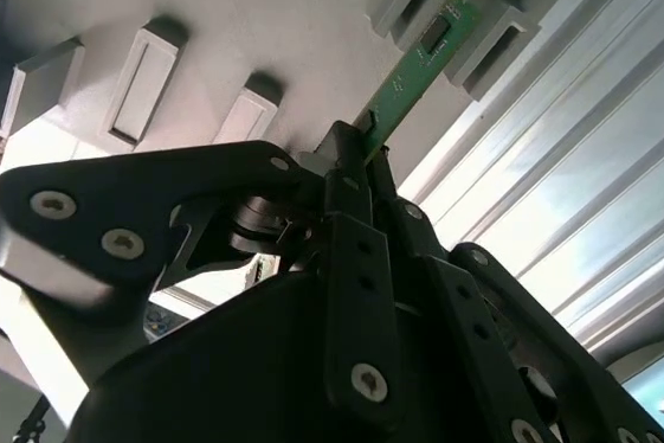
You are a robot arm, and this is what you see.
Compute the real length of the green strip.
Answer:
I'd say 51 millimeters.
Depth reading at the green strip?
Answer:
Around 142 millimeters.
